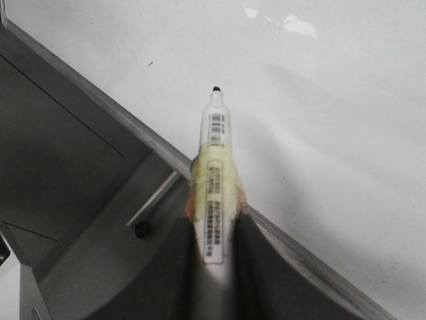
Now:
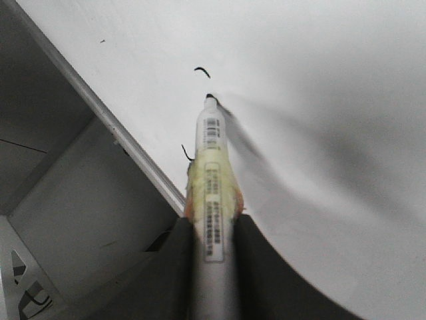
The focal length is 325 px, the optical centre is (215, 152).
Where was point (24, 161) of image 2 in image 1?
[35, 249]
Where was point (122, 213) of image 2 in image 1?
hidden
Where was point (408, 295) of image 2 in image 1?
out of view
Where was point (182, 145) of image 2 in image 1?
hidden
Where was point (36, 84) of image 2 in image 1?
[57, 169]
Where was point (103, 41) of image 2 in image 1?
[148, 63]
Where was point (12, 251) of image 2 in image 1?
[32, 306]
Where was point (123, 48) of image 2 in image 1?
[167, 61]
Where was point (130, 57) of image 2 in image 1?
[172, 67]
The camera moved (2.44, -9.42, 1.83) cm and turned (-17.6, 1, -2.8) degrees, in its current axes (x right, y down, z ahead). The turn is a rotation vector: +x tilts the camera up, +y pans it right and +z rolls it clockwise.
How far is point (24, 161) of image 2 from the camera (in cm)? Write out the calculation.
Match in image 1: (35, 249)
Lens distortion: small
Corrected for the turn = (35, 249) rotated by (17.6, -1, 2.8) degrees = (33, 138)
Shift in y = 138 − 161 = -23 px
Pixels from centre = 138 − 152 = -14 px
Depth = (focal length × move down − pixels from centre × move ahead) / shift = (325 × (-9.42) − (-14) × 1.83) / (-23) = (-3061.5 − (-25.62)) / (-23) = -3035.88 / (-23) = 132.0 cm
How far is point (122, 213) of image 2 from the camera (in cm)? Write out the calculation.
Match in image 1: hidden, so can't triangulate
Estimated depth ≈ 126.7 cm
